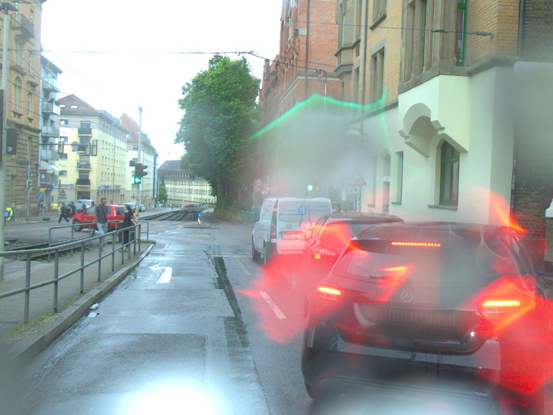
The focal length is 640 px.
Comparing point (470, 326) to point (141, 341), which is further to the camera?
point (141, 341)

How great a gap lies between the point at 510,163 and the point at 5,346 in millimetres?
12497

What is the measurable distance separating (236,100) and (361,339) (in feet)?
239

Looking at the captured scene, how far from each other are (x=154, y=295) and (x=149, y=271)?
4.66 meters

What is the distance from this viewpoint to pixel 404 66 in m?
19.5

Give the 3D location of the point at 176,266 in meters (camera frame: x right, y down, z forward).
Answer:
(-2.64, 1.49, 16.77)

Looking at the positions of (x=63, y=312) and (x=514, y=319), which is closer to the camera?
(x=514, y=319)

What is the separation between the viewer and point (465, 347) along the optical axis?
427 cm

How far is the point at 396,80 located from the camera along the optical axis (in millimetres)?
23487

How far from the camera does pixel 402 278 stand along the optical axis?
4510mm

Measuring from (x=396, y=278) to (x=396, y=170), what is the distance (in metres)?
19.1

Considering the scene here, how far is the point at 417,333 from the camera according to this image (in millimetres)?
4396

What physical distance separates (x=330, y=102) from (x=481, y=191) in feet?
127

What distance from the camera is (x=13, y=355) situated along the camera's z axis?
19.7 ft

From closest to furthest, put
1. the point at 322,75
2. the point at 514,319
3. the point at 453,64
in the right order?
1. the point at 514,319
2. the point at 453,64
3. the point at 322,75

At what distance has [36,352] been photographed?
21.0 ft

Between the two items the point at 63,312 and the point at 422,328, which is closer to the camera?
the point at 422,328

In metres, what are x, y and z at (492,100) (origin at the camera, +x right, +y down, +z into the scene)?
(5.16, -2.44, 15.41)

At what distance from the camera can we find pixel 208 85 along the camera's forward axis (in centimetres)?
7688

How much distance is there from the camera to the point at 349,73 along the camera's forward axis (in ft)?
102

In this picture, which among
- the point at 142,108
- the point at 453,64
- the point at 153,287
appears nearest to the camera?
the point at 153,287

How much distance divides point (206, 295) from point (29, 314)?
326 cm

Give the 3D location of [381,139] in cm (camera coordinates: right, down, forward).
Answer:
(412, -253, 2510)
